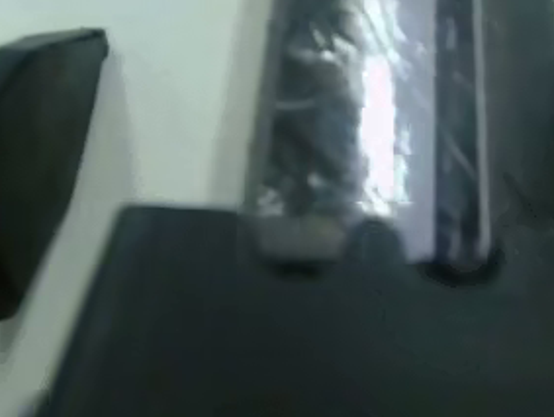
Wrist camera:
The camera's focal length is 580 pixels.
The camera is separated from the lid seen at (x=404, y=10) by 3.6 in.
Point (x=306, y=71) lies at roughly 3.4 in from the camera.
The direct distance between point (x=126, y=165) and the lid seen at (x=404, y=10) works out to 2.3 in.
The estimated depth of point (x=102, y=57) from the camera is 4.5 in.
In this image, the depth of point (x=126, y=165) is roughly 4.4 in.
